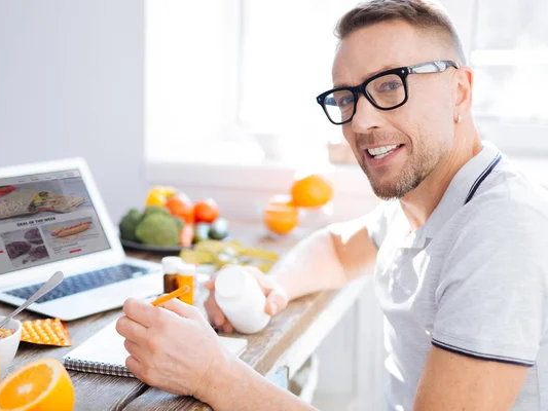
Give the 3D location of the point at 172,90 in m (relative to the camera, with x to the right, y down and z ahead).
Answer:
(-0.36, -0.40, 2.49)

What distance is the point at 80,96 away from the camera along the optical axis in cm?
241

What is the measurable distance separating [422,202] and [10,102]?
1.76 metres

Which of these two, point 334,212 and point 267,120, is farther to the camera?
point 267,120

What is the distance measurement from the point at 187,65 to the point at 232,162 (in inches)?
19.5

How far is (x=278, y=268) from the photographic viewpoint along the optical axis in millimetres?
1558

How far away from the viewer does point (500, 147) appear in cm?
245

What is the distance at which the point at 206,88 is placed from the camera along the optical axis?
8.83 feet

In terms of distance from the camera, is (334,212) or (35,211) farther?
(334,212)

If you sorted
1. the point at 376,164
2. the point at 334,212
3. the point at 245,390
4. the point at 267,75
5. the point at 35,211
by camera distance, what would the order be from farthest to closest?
the point at 267,75, the point at 334,212, the point at 35,211, the point at 376,164, the point at 245,390

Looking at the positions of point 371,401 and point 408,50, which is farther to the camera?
point 371,401

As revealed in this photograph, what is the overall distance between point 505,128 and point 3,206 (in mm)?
1676

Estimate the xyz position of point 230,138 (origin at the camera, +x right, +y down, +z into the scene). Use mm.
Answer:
(-169, -264, 2791)

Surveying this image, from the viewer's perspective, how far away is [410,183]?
1202 millimetres

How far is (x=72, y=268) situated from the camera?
1.49 m

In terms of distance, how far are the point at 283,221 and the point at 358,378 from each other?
0.58 meters

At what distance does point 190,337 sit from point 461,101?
618 mm

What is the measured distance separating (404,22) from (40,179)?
82cm

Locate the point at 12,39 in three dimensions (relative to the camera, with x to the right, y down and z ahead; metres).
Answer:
(-0.90, -0.57, 2.44)

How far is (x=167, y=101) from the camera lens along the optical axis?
2.47 m

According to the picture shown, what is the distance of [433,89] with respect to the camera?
3.88ft

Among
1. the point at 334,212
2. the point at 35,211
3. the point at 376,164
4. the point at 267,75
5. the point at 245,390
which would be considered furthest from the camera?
the point at 267,75

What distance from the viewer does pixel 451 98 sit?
122 cm
